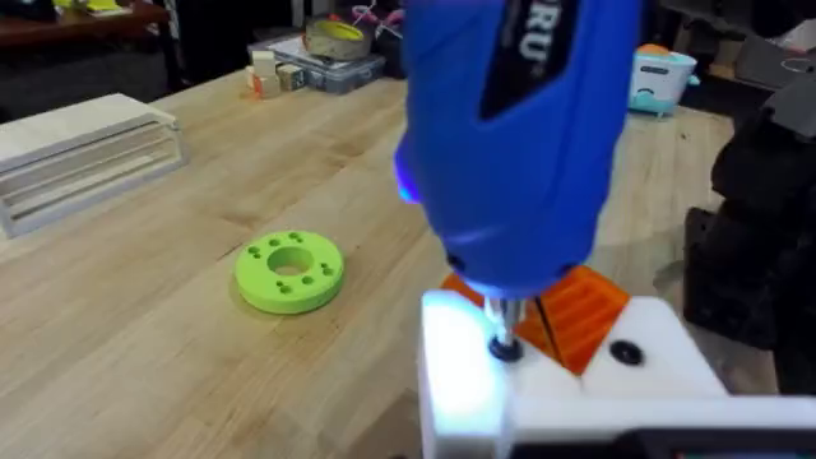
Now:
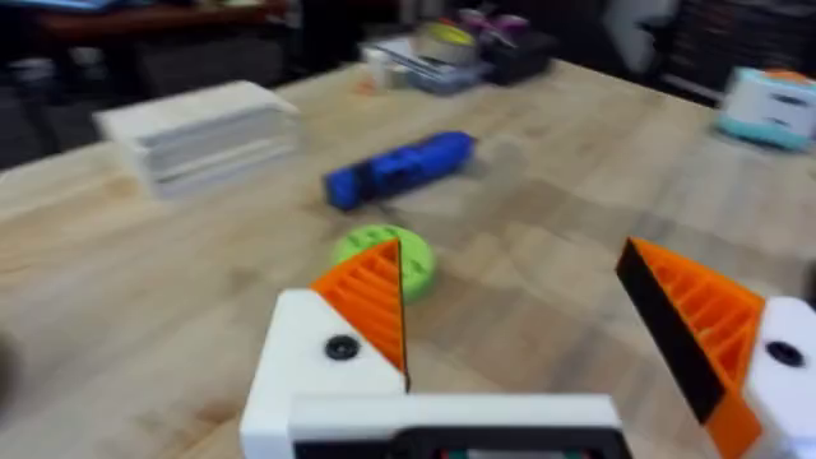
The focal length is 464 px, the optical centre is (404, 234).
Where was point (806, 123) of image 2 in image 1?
[672, 89]
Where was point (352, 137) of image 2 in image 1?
[244, 143]
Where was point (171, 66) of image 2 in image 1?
[38, 90]
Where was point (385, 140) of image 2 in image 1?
[281, 144]
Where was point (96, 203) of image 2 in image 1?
out of view
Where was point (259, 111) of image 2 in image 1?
[135, 126]
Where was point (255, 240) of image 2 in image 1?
[142, 266]
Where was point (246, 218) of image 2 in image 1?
[129, 243]
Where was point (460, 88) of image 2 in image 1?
[357, 84]
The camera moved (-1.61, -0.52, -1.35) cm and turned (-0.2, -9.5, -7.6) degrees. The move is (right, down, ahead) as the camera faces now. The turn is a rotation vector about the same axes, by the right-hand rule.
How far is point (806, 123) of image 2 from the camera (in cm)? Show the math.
Match in image 1: (672, 89)
Lens distortion: small
Without the rotation = (672, 89) rotated by (0.2, 9.5, 7.6) degrees = (807, 116)
Disparity in y = 116 - 123 = -7 px, too small to triangulate
Depth ≈ 67.5 cm
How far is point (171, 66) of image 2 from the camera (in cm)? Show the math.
Match in image 1: (38, 90)
Lens distortion: small
Without the rotation = (38, 90) rotated by (0.2, 9.5, 7.6) degrees = (168, 65)
Disparity in x = 168 - 171 = -3 px, too small to triangulate
Depth ≈ 292.7 cm
